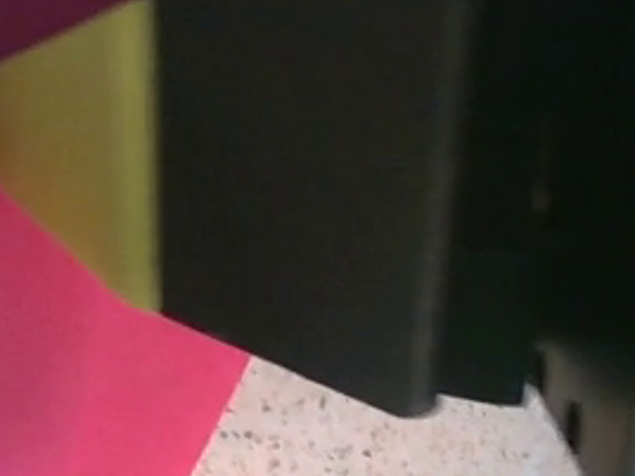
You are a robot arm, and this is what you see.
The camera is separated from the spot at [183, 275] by 10.5 cm.
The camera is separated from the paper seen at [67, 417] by 14.3 cm.
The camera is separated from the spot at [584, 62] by 9.3 cm.
